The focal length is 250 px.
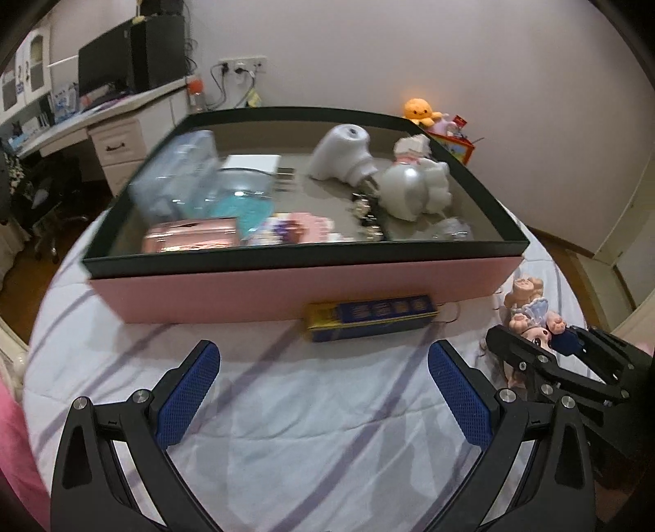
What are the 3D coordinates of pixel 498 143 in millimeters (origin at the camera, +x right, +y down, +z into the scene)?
(1041, -746, 1078)

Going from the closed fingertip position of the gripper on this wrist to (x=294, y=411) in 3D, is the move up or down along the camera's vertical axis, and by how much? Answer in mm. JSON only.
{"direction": "down", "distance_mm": 36}

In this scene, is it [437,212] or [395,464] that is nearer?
[395,464]

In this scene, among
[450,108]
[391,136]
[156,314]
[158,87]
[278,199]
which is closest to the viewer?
[156,314]

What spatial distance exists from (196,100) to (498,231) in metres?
1.33

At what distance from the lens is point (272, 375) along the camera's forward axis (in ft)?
0.40

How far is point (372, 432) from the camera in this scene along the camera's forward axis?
0.11m

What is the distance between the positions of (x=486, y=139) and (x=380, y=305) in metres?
1.52

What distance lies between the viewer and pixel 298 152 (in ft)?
0.90

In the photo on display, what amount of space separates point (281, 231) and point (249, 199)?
70 millimetres

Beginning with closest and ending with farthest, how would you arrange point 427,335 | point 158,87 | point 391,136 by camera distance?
point 427,335 < point 391,136 < point 158,87

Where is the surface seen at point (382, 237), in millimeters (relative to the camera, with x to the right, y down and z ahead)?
(45, -23, 179)

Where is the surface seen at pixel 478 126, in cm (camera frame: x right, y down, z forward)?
(87.1, -79.4, 103.5)

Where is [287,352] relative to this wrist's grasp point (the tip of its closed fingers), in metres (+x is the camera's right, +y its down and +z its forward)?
(-0.019, 0.011, 0.001)

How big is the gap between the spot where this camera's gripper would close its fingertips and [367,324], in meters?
0.03

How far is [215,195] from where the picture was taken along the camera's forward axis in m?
0.19

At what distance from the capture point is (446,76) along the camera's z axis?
0.86m

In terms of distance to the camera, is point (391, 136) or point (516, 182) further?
point (516, 182)

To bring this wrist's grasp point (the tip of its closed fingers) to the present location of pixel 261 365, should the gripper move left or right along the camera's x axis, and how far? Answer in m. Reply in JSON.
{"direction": "left", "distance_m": 0.032}

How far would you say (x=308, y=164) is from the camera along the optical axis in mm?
240

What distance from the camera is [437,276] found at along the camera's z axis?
0.13 metres

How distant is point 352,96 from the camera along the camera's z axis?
102.2 cm

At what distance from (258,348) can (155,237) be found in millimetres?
83

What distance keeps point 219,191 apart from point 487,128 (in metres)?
1.51

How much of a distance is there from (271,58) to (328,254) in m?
1.28

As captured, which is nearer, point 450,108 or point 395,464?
point 395,464

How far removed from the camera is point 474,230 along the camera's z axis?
7.34 inches
